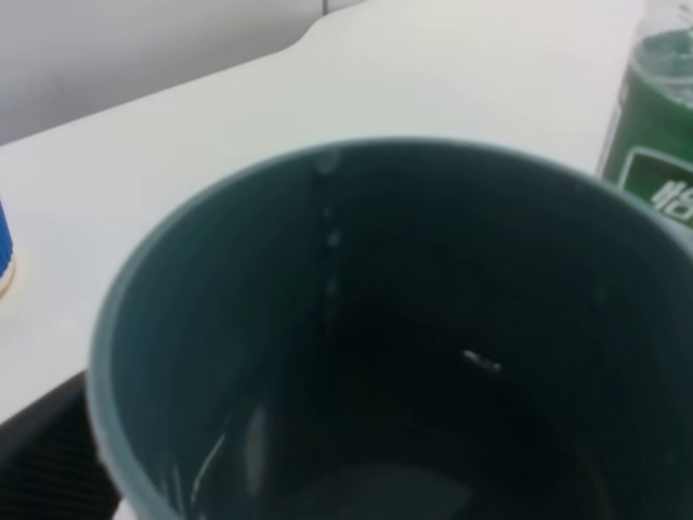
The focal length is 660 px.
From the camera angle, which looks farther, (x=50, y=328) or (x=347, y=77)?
(x=347, y=77)

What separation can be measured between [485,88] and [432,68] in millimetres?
36

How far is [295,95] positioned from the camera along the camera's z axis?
316mm

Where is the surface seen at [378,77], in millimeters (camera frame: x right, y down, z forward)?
(17, -91, 338)

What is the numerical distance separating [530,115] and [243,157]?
132 millimetres

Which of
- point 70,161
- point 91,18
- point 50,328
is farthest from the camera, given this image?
point 91,18

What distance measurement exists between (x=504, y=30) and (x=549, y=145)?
16.0 cm

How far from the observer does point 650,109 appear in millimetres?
182

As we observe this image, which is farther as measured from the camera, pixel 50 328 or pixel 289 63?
pixel 289 63

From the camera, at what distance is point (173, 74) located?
36.3cm

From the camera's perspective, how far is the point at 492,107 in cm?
30.7

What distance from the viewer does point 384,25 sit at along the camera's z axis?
0.41 metres

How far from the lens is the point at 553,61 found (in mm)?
358

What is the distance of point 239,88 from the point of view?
1.060ft

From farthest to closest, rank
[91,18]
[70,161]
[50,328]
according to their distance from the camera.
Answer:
[91,18] → [70,161] → [50,328]

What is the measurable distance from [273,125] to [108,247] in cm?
10.8

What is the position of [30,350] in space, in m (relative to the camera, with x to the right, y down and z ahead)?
(-0.080, 0.024, 0.169)

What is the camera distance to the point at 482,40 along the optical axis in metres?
0.39

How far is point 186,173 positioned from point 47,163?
5.3 cm

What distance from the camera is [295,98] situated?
1.034ft

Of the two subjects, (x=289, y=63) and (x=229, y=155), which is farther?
(x=289, y=63)

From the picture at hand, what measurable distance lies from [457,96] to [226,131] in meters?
0.11

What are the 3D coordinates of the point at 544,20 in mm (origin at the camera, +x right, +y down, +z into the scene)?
(126, -150, 423)
